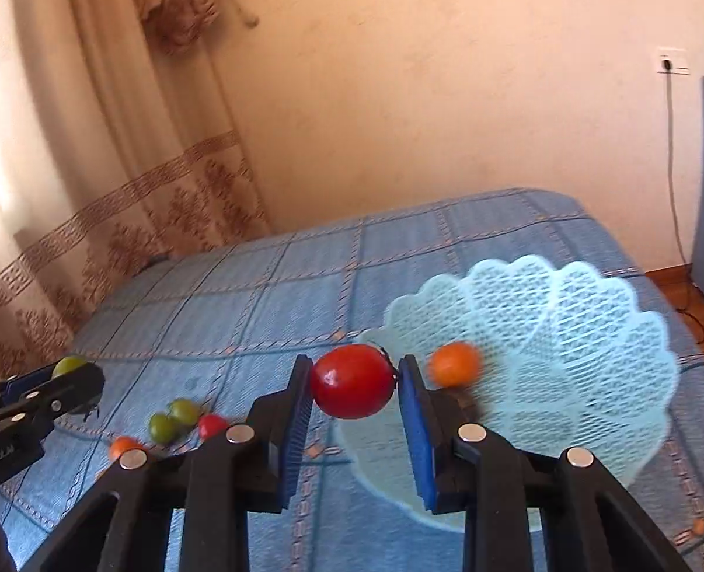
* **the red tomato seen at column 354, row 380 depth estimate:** 0.108 meters
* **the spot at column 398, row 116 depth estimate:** 1.007 meters
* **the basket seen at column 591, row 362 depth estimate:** 0.213 meters
